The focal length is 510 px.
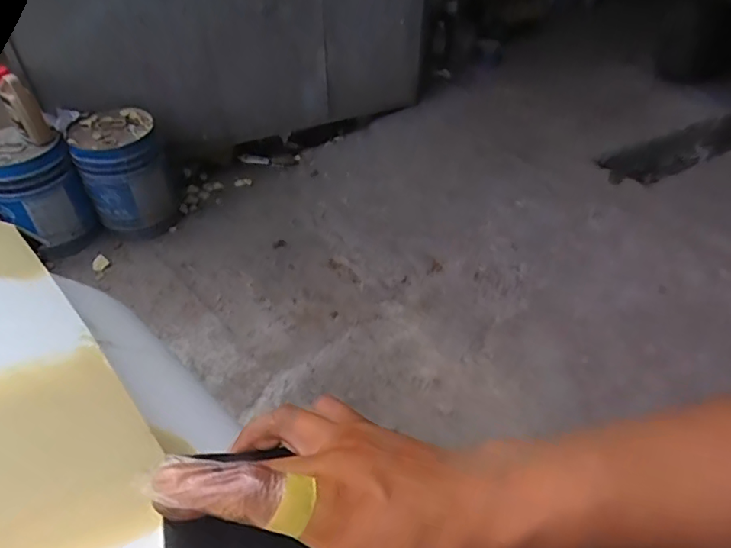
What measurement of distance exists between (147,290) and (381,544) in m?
1.513

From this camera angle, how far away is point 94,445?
0.298m

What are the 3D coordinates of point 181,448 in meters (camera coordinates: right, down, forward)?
(-0.138, 0.131, 0.384)

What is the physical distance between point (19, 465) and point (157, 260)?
154.4 cm

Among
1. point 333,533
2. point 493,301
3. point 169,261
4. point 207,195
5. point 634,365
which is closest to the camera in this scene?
point 333,533

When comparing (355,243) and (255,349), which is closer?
(255,349)

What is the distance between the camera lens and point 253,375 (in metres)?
1.355

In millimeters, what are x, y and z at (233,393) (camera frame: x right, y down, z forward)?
(-330, 300, 1281)

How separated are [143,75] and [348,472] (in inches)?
72.72

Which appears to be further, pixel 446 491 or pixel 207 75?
pixel 207 75

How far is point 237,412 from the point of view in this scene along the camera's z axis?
126.0cm

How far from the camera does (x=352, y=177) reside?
6.170 feet

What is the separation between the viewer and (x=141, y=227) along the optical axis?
170.4cm

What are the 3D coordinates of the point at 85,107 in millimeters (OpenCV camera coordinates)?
(-957, -566, 1741)

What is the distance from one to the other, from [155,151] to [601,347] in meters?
1.453

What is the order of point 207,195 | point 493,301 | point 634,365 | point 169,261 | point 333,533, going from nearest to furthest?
point 333,533 → point 634,365 → point 493,301 → point 169,261 → point 207,195

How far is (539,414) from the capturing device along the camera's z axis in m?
1.303

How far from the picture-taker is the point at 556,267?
1578 mm

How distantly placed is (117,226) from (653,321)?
1628 mm

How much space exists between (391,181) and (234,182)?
2.101 ft

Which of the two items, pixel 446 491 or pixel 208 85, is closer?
pixel 446 491

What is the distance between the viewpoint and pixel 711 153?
2.408 metres

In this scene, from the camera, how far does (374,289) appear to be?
5.126ft
